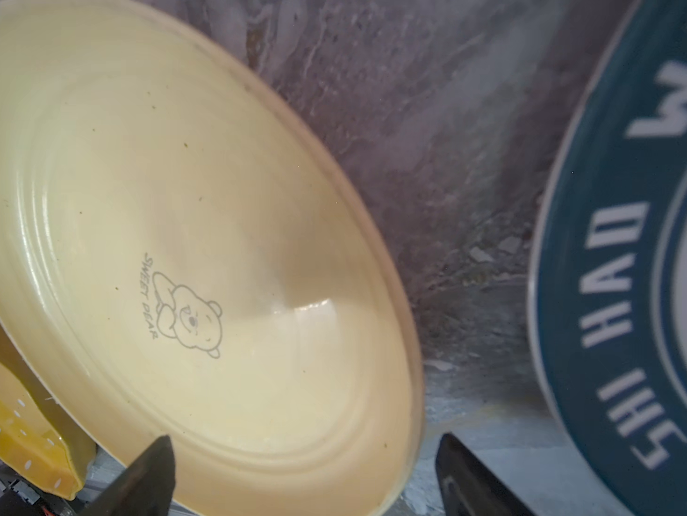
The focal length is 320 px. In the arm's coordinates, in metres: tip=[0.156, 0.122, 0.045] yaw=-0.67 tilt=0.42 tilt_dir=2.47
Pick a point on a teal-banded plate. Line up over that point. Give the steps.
Teal-banded plate: pixel (608, 273)
Spot straight below the gripper: (332, 380)
Offset right in the image: about 0.061 m
Offset up in the image: about 0.058 m
Image right, in the arm's axes = (cos(yaw), sin(yaw)) = (cos(-0.67), sin(-0.67)) = (0.784, -0.621)
Image up, in the arm's axes = (-sin(yaw), cos(yaw)) = (0.621, 0.784)
Move = offset right * image right + offset up * image up = 0.061 * (0.784, -0.621) + 0.058 * (0.621, 0.784) = (0.084, 0.008) m
New position = tip + move = (0.156, 0.122) + (0.084, 0.008) = (0.240, 0.130) m
Length of the move = sqrt(0.084^2 + 0.008^2) = 0.084 m
Lined up before the move (within 0.02 m)? 0.084 >= 0.02, so no
